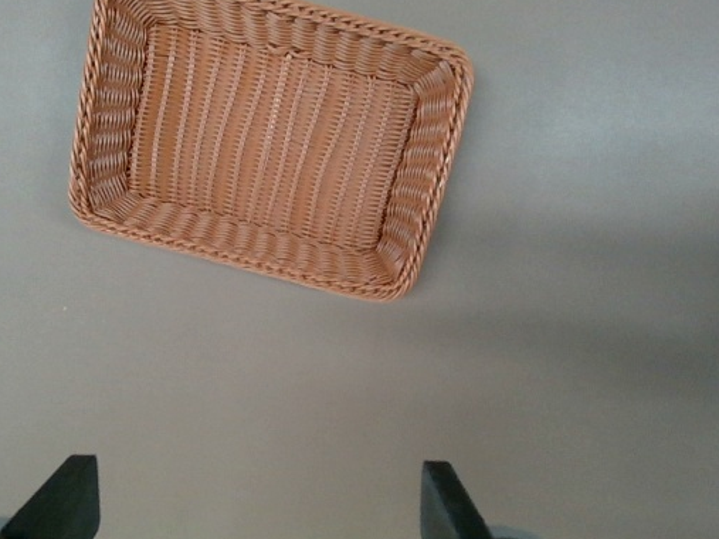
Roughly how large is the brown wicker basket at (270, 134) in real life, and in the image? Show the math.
Real size ≈ 34.2 cm
Opposite edges: (82, 83), (445, 179)
Apparent size = √((445 - 82)² + (179 - 83)²) = 375 px
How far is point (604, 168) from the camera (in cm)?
55.9
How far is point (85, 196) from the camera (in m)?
0.523
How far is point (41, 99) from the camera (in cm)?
55.9
